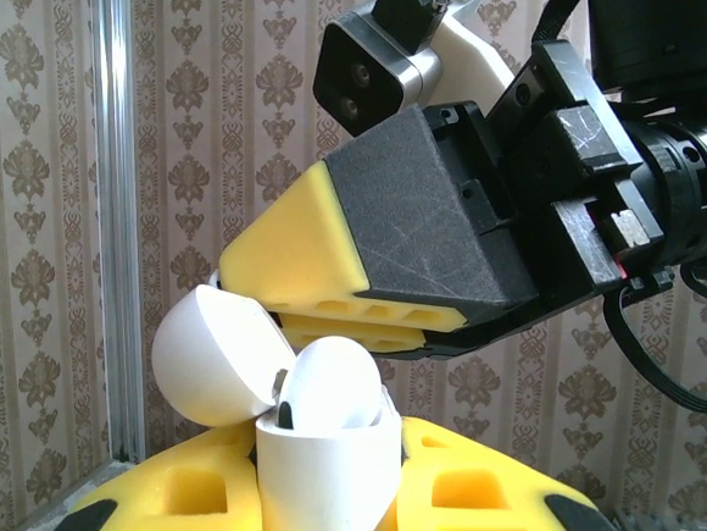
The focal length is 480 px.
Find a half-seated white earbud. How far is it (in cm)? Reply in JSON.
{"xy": [332, 388], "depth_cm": 6.7}
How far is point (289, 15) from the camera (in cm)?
64.6
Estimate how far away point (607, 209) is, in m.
0.118
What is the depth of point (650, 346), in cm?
58.5
